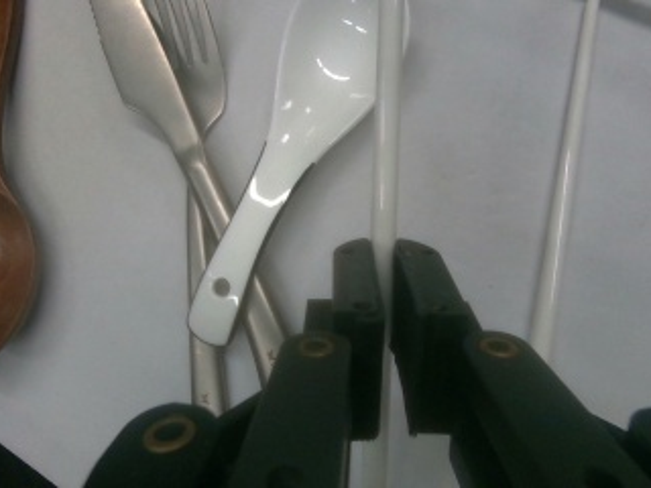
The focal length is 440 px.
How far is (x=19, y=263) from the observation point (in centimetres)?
15.9

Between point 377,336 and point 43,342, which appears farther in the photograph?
point 43,342

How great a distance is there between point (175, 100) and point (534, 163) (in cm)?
12.6

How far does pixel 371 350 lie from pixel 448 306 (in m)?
0.01

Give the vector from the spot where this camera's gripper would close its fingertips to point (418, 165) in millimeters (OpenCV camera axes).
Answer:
(19, -34, 41)

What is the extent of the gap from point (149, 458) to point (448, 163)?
129 millimetres

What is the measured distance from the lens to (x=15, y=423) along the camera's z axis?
166 mm

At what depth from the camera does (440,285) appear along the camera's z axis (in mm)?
79

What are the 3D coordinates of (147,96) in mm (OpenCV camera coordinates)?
(-63, -52, 159)

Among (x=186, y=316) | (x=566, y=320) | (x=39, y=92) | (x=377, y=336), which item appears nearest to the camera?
(x=377, y=336)

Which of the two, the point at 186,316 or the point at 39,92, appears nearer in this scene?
the point at 186,316

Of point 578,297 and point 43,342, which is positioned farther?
point 43,342

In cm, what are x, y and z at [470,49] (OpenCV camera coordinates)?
(5.2, -6.9, 15.5)

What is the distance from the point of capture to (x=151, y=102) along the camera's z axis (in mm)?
159

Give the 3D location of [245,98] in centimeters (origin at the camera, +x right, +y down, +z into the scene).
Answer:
(-3.0, -5.4, 16.7)

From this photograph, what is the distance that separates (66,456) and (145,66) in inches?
5.62

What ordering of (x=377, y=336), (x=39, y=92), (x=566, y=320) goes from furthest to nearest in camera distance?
(x=39, y=92), (x=566, y=320), (x=377, y=336)

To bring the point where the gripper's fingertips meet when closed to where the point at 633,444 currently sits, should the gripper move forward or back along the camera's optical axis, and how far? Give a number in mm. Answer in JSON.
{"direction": "back", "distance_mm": 60}

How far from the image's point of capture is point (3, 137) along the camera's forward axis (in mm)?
182

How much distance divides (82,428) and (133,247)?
0.221ft

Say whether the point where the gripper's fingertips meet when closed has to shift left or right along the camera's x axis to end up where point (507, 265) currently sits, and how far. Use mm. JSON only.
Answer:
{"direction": "right", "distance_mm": 47}

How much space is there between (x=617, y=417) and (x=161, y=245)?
0.16 m

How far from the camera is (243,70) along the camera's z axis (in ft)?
0.55

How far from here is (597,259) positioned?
5.48 inches

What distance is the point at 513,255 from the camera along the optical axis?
14.4 centimetres

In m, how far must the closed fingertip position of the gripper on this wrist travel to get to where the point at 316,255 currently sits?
0.05

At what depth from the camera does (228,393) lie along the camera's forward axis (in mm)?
154
